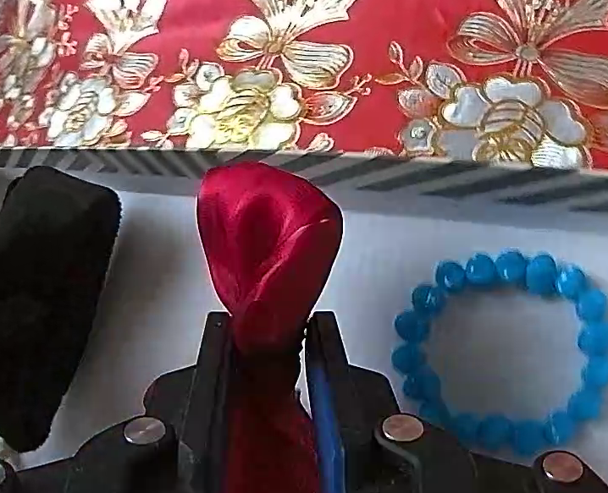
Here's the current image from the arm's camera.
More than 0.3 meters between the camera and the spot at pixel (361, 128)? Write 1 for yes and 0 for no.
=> 0
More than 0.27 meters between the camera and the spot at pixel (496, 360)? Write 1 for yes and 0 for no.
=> 0
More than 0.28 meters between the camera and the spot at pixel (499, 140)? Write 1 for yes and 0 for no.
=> 0
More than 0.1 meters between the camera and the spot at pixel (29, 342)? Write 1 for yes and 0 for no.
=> 1
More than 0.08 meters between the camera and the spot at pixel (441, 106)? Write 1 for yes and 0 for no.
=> 1
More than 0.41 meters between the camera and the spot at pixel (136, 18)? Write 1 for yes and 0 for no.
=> 0
